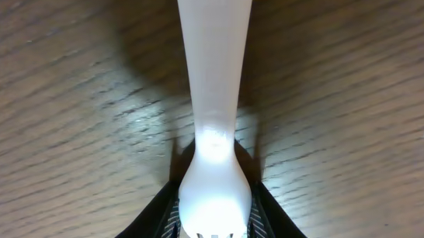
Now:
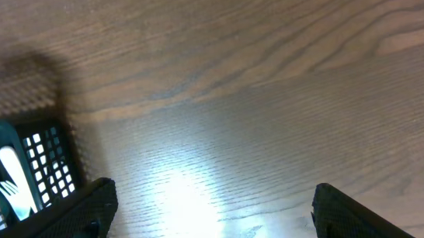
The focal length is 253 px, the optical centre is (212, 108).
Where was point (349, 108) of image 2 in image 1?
[181, 110]
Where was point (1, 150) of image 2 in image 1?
out of view
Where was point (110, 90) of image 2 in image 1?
out of view
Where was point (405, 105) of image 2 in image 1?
[406, 84]
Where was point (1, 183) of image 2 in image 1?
out of view
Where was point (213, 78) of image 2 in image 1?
out of view
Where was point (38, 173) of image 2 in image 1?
out of view
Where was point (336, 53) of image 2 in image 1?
out of view
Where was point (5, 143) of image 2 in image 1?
out of view
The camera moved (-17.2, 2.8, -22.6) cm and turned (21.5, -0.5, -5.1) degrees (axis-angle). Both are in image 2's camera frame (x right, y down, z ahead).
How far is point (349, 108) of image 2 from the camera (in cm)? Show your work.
Match in image 1: (181, 110)
Lens distortion: small
With the camera's turn undone = (181, 110) rotated by (-21.5, 0.5, 5.1) degrees = (176, 207)
Disparity in x = 176 − 349 = -173 px
Pixels from centre = 176 − 212 = -36 px
Depth = (focal length × move right − pixels from centre × move ahead) / disparity = (253 × (-17.2) − (-36) × (-22.6)) / (-173) = (-4351.6 − 813.6) / (-173) = -5165.2 / (-173) = 29.9 cm
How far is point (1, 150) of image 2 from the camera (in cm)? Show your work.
Match in image 1: out of view, so can't triangulate
Depth by eye ≈ 31.8 cm
